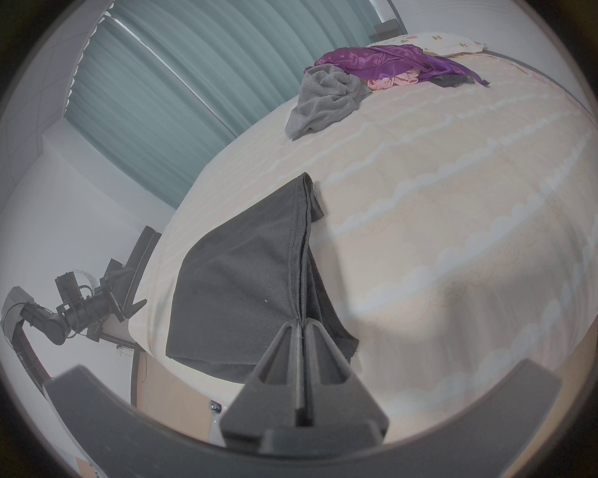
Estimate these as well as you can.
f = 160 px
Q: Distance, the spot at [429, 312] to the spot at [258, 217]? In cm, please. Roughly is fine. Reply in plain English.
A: The distance is about 20 centimeters.
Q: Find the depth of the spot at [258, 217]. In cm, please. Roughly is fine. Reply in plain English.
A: Somewhere near 21 centimeters.
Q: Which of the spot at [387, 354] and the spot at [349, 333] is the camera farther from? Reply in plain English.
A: the spot at [349, 333]
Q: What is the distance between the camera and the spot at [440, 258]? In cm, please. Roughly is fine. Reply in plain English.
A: 9 centimeters, roughly.
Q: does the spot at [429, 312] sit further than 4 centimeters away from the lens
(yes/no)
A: Yes
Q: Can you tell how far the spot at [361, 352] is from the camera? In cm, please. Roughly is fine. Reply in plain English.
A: Roughly 9 centimeters.
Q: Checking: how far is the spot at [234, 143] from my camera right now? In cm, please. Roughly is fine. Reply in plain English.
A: 100 centimeters or so.
